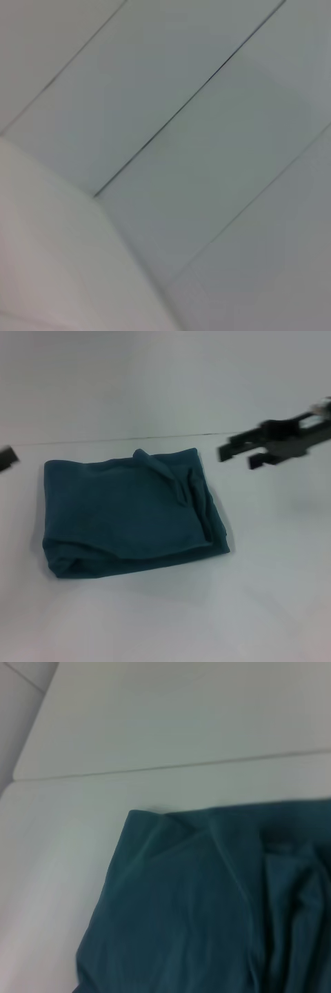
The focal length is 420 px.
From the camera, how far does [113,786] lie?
0.596 m

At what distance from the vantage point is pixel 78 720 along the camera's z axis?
749 mm

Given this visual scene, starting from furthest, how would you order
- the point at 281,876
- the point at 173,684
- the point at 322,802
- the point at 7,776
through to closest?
the point at 7,776
the point at 173,684
the point at 322,802
the point at 281,876

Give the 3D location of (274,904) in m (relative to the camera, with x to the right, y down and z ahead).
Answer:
(0.083, 0.059, 0.322)

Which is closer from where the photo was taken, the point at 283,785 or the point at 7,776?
the point at 283,785

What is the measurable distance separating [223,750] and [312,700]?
0.106m

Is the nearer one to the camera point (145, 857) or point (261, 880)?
point (261, 880)

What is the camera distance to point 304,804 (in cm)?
39.3

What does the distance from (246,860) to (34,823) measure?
0.438 meters

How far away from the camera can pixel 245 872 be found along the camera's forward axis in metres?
0.345

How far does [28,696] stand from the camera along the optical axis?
36.44 inches

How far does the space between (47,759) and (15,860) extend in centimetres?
19.8

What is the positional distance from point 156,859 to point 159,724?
23.9cm

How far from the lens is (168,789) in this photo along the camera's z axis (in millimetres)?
521

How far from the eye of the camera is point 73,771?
2.235ft

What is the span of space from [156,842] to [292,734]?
0.184m

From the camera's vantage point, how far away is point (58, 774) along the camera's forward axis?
70.8cm

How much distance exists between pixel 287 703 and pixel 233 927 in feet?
0.863

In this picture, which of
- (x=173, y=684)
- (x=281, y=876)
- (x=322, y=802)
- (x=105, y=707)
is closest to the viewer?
(x=281, y=876)

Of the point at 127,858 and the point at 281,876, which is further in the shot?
the point at 127,858

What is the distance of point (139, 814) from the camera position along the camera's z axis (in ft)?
1.725

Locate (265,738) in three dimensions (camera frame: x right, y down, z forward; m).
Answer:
(0.109, -0.097, 0.461)

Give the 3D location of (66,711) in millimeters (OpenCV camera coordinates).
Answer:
(-188, -219, 793)
